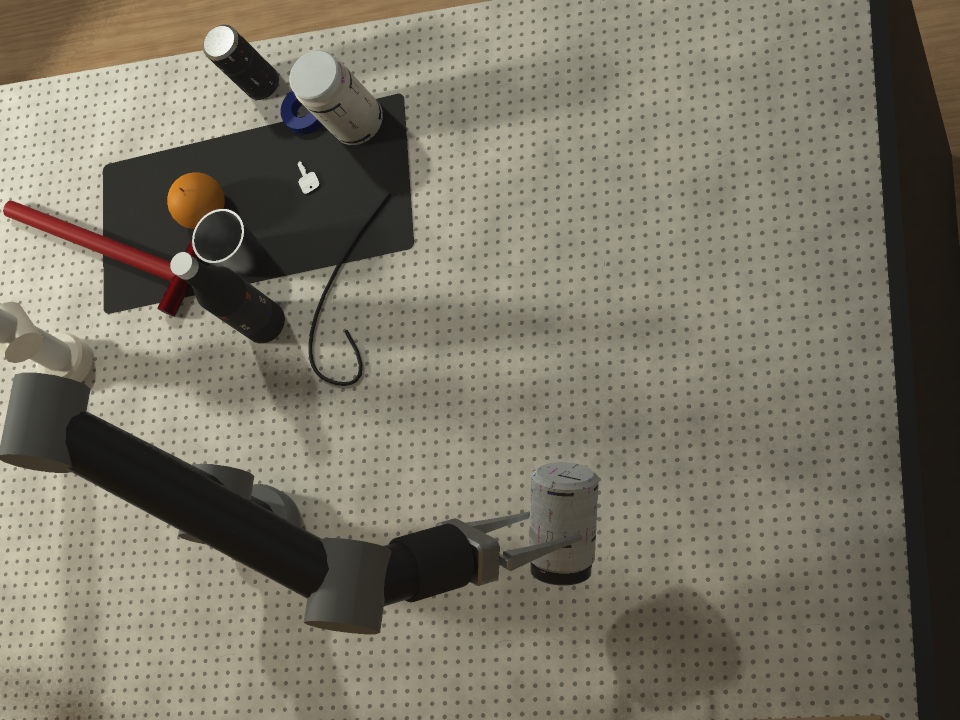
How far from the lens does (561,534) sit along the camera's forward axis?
2018mm

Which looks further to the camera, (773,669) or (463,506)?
(463,506)

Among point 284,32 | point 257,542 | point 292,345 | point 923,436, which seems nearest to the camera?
point 257,542

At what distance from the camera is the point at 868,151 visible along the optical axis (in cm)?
220.1

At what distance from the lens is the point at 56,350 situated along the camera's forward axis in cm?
243.8

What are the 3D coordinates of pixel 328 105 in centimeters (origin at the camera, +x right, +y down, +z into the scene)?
(-19.7, -33.0, 233.8)

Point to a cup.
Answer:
(227, 243)

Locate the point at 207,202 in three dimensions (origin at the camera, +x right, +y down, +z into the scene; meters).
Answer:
(-0.369, -0.213, 2.441)

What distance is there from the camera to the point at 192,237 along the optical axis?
239.7cm

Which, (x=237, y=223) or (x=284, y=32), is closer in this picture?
(x=237, y=223)

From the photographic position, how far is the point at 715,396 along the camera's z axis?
217.4 centimetres

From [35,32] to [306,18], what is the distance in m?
0.617

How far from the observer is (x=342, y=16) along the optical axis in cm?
343.9

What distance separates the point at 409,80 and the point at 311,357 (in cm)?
40.7

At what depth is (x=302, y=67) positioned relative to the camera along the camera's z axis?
2.339 metres

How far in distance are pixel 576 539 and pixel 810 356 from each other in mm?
378

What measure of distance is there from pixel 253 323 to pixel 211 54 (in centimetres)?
37.4

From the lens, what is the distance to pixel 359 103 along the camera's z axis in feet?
7.806
